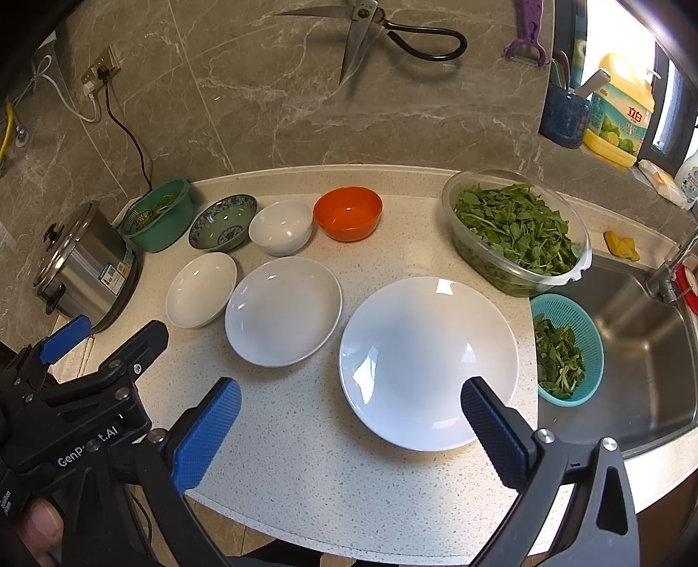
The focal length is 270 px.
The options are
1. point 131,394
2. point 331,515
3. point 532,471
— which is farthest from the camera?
point 331,515

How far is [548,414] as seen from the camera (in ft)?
1.330

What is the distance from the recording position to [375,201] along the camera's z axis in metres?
0.430

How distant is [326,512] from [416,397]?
0.179 metres

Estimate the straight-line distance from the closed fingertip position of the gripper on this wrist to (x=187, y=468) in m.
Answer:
0.087

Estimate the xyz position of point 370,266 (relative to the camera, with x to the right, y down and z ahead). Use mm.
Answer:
(33, -55, 412)

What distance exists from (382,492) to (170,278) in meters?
0.538

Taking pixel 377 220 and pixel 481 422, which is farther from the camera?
pixel 377 220

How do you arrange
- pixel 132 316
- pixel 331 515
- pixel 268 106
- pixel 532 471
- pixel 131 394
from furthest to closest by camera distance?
1. pixel 132 316
2. pixel 268 106
3. pixel 331 515
4. pixel 131 394
5. pixel 532 471

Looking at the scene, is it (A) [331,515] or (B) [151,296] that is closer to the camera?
(A) [331,515]

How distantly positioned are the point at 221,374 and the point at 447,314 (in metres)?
0.333

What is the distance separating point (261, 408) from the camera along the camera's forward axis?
0.318m

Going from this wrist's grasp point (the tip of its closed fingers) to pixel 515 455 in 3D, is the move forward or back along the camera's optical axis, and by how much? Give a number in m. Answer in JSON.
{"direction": "back", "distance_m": 0.069}

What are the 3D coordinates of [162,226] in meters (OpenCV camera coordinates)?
(-0.409, -0.165, 0.467)

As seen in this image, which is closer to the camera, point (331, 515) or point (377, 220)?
point (331, 515)

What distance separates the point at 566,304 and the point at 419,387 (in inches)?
18.58

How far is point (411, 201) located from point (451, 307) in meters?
0.240

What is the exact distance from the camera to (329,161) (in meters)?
0.468

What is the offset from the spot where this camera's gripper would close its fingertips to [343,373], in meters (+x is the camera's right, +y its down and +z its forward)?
(-0.008, 0.047, 0.179)

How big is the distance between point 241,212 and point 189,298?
0.670 feet

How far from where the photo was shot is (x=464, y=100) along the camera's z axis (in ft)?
1.000

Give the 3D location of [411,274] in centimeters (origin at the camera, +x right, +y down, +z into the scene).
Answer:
(9.4, -4.1, 39.6)

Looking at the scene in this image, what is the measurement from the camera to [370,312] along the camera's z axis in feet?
1.154

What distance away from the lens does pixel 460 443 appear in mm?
255

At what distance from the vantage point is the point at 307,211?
0.443 meters

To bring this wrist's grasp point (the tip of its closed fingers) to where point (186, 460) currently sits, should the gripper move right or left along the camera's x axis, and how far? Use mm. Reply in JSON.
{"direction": "left", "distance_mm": 52}

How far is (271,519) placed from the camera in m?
0.238
